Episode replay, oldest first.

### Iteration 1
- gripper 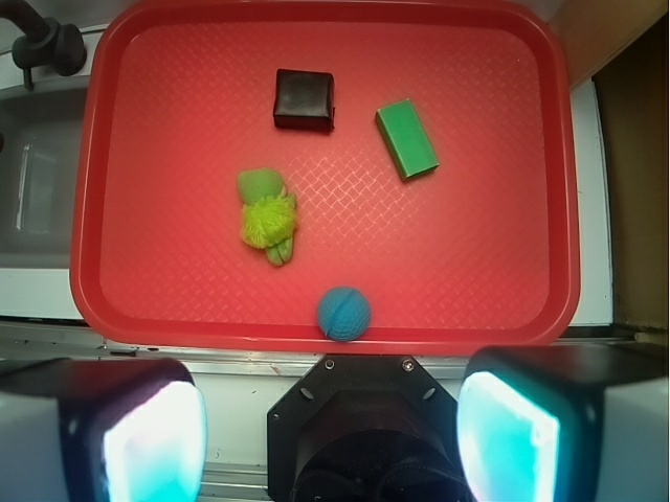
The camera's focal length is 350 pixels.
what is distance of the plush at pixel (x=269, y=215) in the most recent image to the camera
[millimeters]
252


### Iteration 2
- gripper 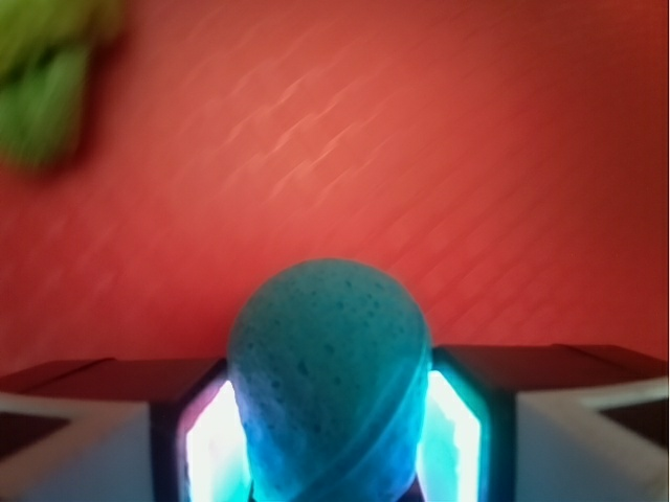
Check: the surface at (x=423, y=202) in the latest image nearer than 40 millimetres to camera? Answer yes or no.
no

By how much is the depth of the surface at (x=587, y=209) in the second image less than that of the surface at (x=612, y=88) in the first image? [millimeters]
171

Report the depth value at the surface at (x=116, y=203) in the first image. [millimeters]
284

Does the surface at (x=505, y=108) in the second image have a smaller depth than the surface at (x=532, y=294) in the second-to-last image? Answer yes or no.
yes

